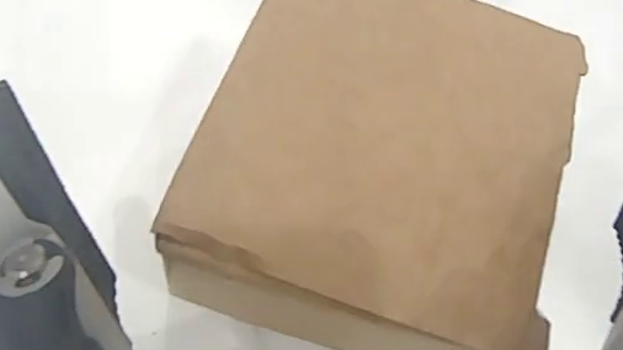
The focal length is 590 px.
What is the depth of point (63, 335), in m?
0.08
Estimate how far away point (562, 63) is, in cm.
14.0
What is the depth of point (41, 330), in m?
0.07
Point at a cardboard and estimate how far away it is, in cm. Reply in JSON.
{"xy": [366, 184], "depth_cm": 11.8}
